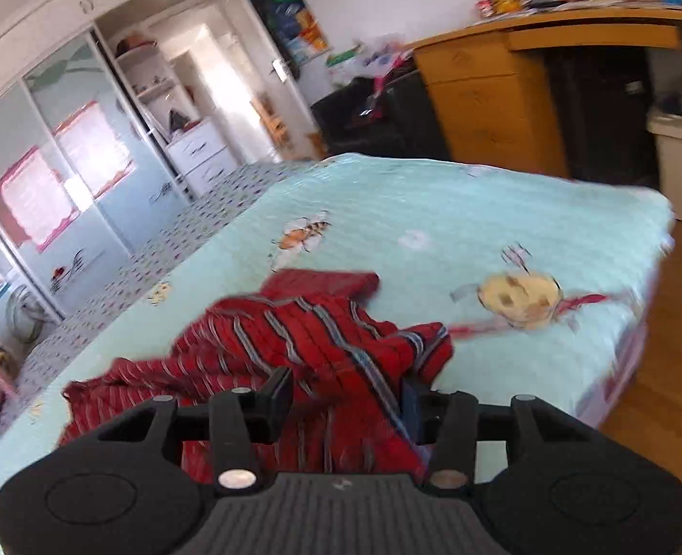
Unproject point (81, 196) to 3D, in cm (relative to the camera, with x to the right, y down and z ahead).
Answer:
(-183.1, -59.0, 197.4)

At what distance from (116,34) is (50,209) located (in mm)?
1350

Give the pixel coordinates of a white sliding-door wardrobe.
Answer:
(55, 144)

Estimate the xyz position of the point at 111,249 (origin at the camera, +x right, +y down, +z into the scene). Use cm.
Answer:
(-162.4, -21.3, 213.9)

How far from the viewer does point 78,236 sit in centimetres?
200.4

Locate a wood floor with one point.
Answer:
(681,361)

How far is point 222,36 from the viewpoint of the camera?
227.4 centimetres

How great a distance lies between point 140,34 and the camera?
6.107 feet

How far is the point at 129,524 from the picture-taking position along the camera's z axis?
0.038m

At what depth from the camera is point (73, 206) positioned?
1.957m

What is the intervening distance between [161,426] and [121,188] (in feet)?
8.502

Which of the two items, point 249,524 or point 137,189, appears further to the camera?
point 137,189

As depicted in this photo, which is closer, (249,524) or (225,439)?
(249,524)

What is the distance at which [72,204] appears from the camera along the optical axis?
6.407 ft

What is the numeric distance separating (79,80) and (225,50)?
1182mm

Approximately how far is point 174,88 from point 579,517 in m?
2.782

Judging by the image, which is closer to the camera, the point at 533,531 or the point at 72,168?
the point at 533,531

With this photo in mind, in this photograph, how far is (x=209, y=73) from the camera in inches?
91.05

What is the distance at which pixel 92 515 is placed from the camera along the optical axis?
0.037m
